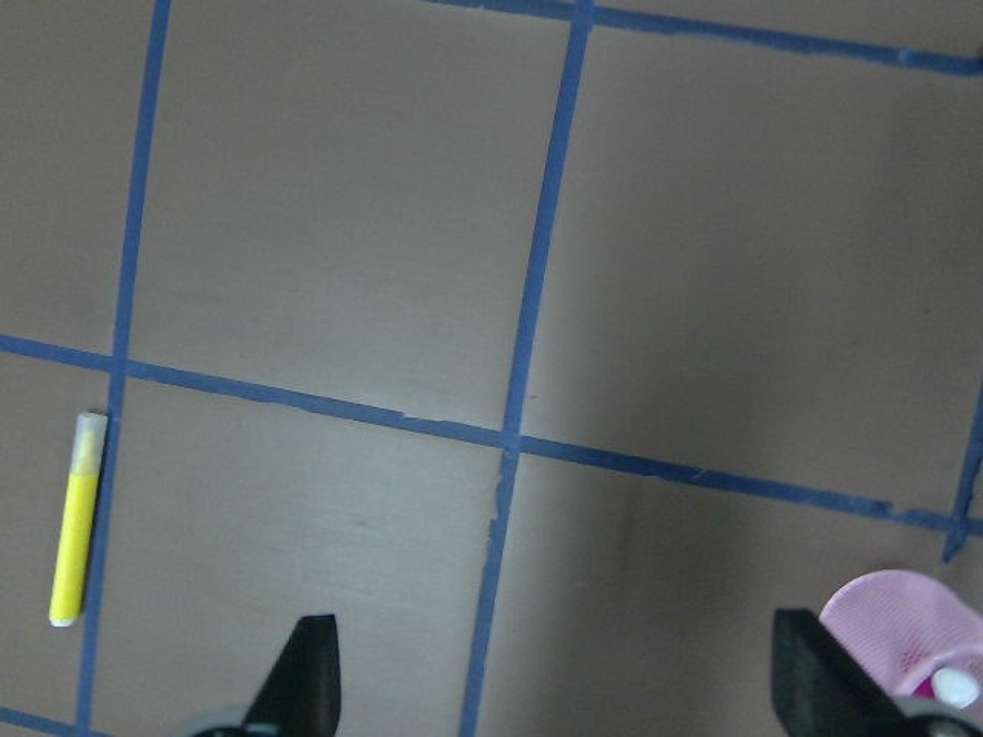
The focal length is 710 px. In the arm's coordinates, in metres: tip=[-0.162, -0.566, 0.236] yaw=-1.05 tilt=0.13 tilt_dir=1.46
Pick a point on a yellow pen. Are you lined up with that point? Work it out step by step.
Yellow pen: pixel (89, 429)
Where the gripper would land: (567, 455)
Offset right in the image ≈ -0.284 m
Offset up in the image ≈ 0.019 m
Image right, in the arm's axes = (cos(yaw), sin(yaw)) = (cos(-1.05), sin(-1.05)) = (0.498, -0.867)
Image up, in the arm's axes = (-sin(yaw), cos(yaw)) = (0.867, 0.498)
Move = offset right × image right + offset up × image up = -0.284 × (0.498, -0.867) + 0.019 × (0.867, 0.498) = (-0.125, 0.256) m
New position = tip + move = (-0.162, -0.566) + (-0.125, 0.256) = (-0.287, -0.310) m
Distance to move = √((-0.125)² + 0.256²) = 0.285 m
Lined up (within 0.02 m)? 0.285 ≥ 0.02, so no
